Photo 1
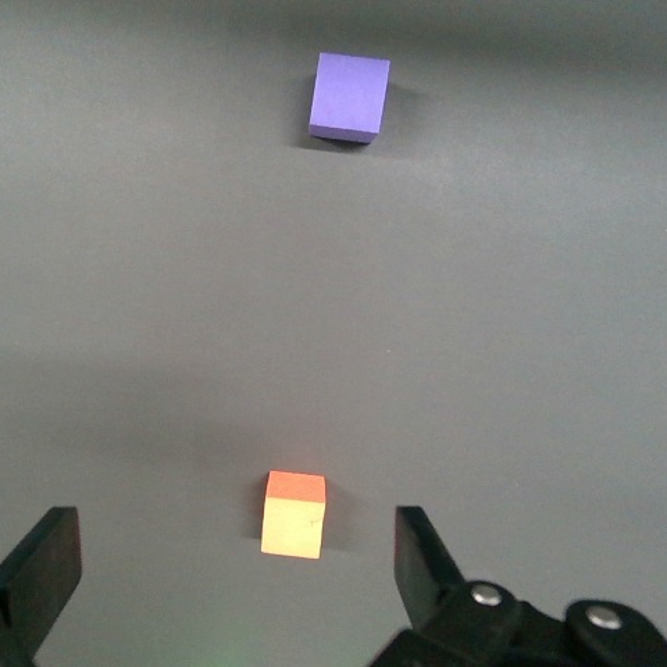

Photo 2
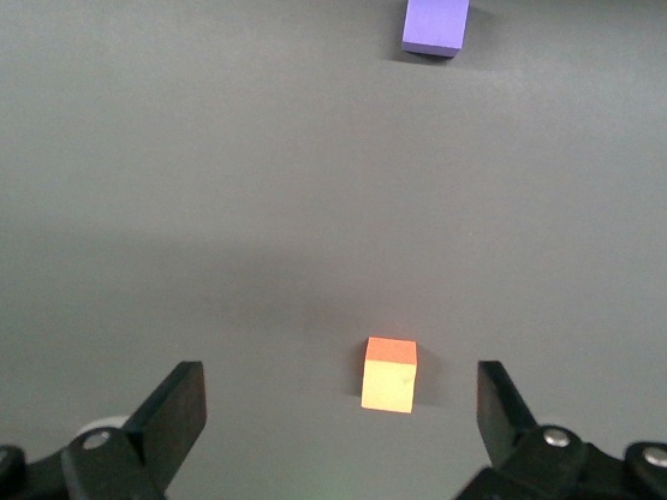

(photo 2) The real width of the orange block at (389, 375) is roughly 2.4 inches.
